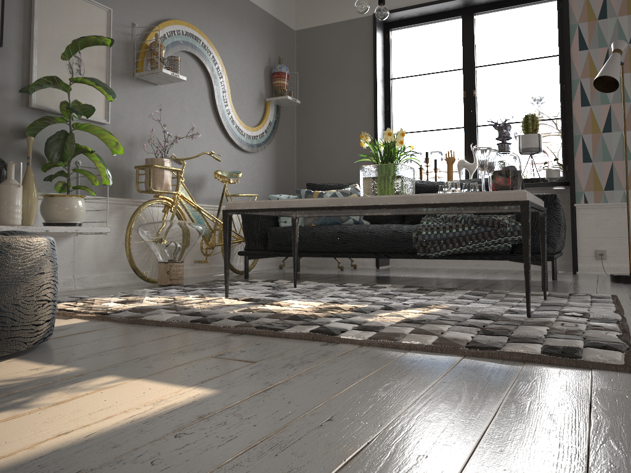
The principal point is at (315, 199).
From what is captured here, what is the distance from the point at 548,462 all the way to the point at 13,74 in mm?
3304

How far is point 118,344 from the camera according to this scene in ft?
5.53

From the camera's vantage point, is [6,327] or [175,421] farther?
[6,327]

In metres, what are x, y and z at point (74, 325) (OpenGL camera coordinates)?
(-0.91, -0.48, -2.06)

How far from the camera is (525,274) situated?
2085 millimetres

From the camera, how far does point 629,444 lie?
868 mm

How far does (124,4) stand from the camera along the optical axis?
3888 millimetres

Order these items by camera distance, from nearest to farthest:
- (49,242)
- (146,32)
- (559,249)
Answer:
1. (49,242)
2. (559,249)
3. (146,32)

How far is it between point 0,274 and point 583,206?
176 inches

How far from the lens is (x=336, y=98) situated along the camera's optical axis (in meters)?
5.82

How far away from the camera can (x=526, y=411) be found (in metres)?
1.03

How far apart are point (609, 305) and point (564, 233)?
4.18 feet

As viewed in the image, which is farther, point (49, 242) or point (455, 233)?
point (455, 233)

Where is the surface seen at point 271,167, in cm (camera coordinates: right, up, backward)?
(-45, 32, -556)

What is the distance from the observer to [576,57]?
15.6 feet

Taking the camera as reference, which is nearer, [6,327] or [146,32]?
[6,327]

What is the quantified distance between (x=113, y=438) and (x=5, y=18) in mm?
2971

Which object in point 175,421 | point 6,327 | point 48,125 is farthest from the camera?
point 48,125

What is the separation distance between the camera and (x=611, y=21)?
15.2 ft

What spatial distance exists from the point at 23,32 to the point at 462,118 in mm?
35099

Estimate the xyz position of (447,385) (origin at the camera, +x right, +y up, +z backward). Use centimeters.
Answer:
(29, -42, -121)

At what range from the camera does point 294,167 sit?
235 inches

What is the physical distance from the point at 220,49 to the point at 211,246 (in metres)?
1.80
